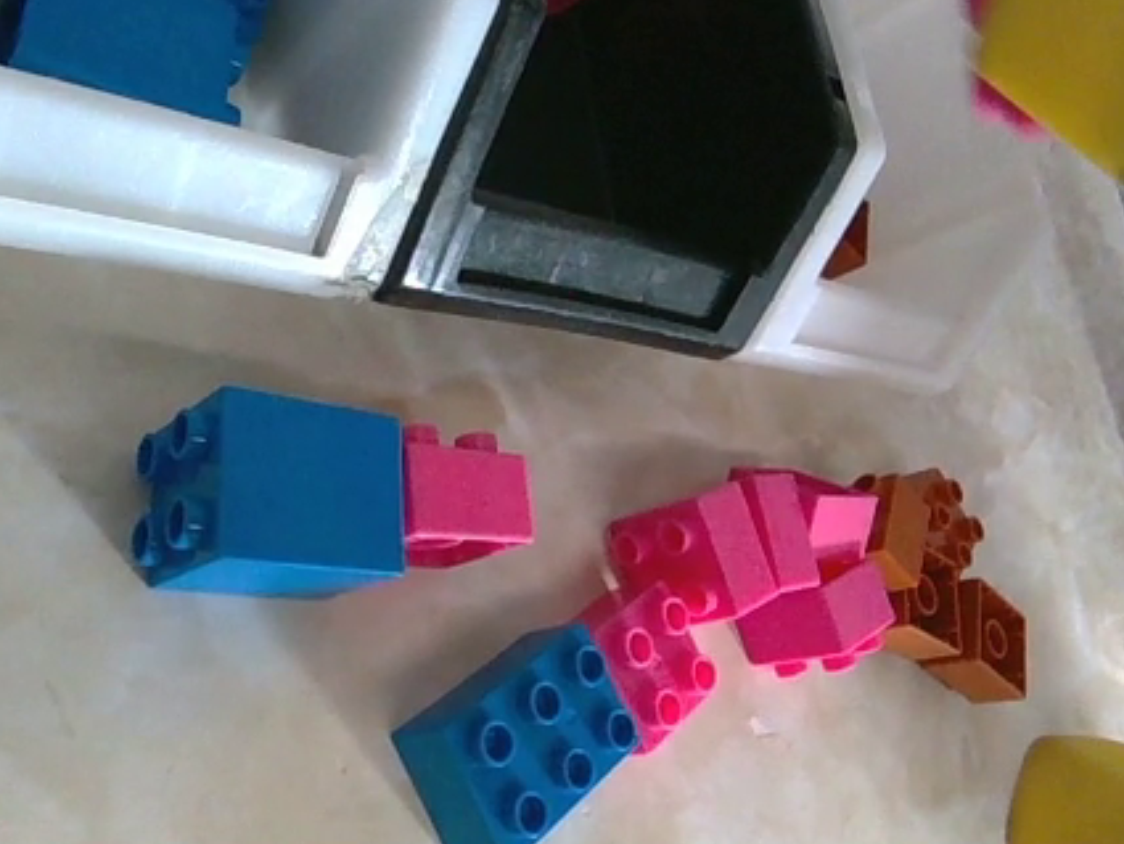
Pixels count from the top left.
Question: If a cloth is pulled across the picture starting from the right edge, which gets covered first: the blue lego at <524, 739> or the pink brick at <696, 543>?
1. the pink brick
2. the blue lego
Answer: 1.

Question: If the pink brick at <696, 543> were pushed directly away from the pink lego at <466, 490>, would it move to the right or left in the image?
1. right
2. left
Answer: 1.

